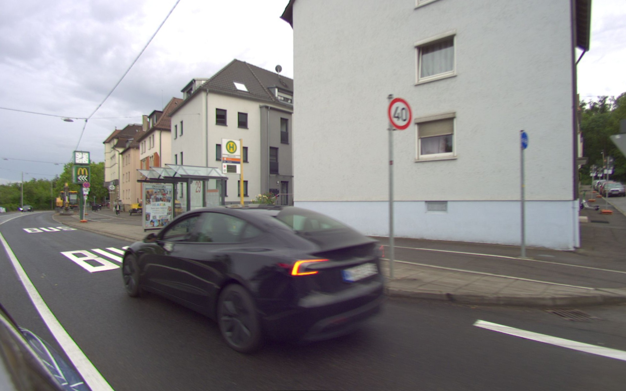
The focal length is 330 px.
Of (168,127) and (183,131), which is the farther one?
(168,127)

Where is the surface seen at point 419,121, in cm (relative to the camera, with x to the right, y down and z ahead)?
(384, -245, 1117)

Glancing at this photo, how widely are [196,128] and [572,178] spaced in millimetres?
24546

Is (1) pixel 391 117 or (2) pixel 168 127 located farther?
(2) pixel 168 127

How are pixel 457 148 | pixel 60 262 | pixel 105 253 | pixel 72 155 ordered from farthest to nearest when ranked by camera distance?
pixel 72 155, pixel 457 148, pixel 105 253, pixel 60 262

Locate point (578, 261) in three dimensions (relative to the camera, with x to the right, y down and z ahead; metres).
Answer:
(6.12, 1.47, 7.36)

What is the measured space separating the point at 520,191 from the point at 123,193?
61812 millimetres

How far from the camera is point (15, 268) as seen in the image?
24.8ft

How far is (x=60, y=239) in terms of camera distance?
13.9m

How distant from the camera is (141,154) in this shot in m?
44.3

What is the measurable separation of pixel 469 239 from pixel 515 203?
5.55ft

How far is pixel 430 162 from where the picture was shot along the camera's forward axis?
35.9 feet

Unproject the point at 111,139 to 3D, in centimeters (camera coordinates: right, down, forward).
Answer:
(-4407, -1204, 7300)

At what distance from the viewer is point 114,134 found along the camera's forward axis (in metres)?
73.8

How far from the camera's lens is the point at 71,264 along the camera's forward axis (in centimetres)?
813

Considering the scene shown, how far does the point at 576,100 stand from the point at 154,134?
3857 cm

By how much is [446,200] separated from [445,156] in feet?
4.68

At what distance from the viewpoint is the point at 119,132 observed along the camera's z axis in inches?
2922

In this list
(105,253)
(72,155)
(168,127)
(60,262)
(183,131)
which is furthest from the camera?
(168,127)

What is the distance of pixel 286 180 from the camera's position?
29637 millimetres

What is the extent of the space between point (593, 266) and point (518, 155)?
145 inches

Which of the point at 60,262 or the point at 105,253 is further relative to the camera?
the point at 105,253

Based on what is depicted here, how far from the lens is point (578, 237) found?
28.7 ft
